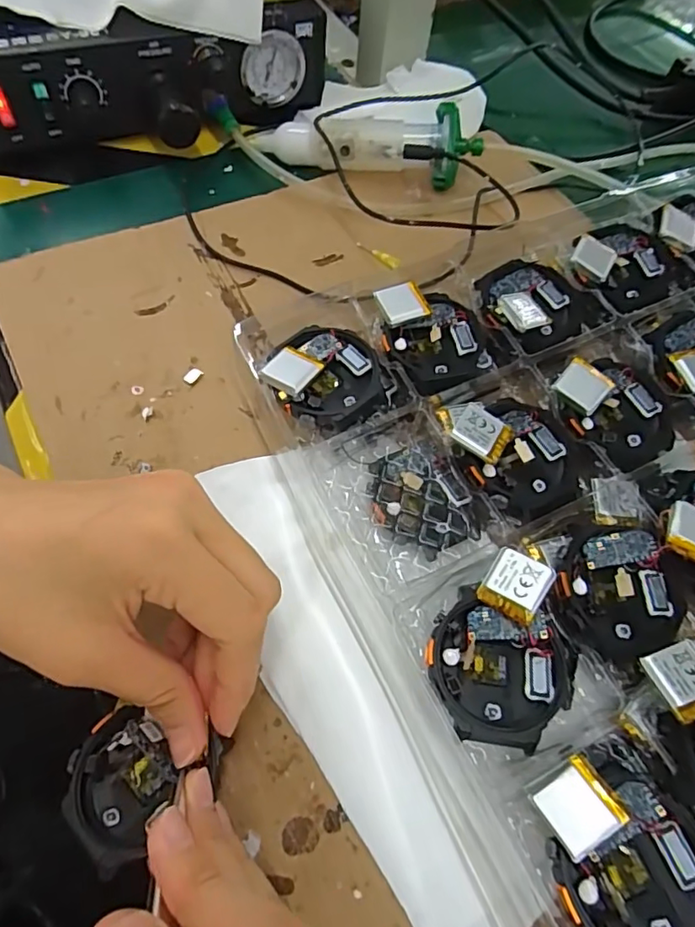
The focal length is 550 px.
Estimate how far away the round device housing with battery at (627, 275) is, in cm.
29.7
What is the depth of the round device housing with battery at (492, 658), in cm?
19.7
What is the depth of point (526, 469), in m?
0.234
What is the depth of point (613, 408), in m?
0.249
